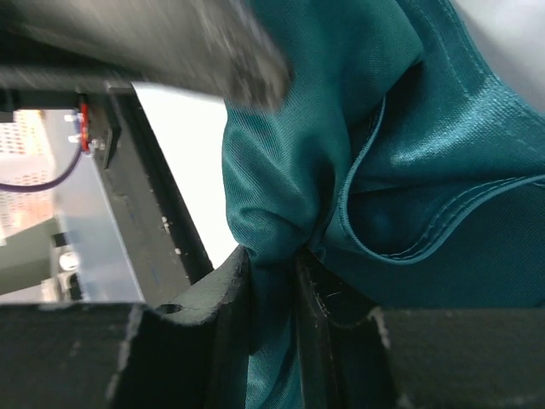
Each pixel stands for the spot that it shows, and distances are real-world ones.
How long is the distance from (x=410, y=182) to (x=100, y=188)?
394 millimetres

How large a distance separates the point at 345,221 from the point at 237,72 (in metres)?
0.063

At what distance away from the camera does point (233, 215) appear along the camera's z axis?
0.118 metres

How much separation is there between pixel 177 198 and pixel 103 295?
13.73 inches

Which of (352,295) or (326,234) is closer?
(352,295)

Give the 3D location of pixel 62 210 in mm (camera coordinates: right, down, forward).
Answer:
(-424, 16, 662)

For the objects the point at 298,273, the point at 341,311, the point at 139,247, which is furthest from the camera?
the point at 139,247

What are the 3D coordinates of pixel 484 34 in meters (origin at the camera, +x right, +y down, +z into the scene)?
(0.063, -0.050, 0.100)

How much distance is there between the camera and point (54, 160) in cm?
61.1

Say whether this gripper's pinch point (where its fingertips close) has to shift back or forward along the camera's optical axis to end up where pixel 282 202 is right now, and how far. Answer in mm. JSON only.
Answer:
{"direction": "back", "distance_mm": 39}

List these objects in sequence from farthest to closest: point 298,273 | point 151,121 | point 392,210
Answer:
point 151,121 → point 392,210 → point 298,273

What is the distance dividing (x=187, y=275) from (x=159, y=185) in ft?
0.264

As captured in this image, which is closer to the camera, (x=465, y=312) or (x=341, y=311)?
(x=465, y=312)

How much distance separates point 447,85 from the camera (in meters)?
0.107

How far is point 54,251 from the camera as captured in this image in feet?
2.412

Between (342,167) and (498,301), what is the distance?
0.067 metres

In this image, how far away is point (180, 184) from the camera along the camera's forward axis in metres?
0.250

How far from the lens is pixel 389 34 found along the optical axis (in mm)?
105

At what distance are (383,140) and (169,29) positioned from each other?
0.080 metres

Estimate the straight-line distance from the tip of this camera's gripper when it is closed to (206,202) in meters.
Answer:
0.094

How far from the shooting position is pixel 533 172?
96mm

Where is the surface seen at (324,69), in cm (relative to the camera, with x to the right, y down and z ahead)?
(1.5, -4.0, 10.2)

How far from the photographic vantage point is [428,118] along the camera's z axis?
11.2 centimetres

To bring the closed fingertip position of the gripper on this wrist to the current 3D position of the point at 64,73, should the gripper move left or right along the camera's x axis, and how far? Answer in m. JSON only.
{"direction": "left", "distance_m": 0.056}

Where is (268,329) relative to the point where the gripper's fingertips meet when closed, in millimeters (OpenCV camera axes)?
(-1, 29, -30)

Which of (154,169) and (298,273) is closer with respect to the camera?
(298,273)

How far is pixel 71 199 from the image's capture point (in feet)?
1.881
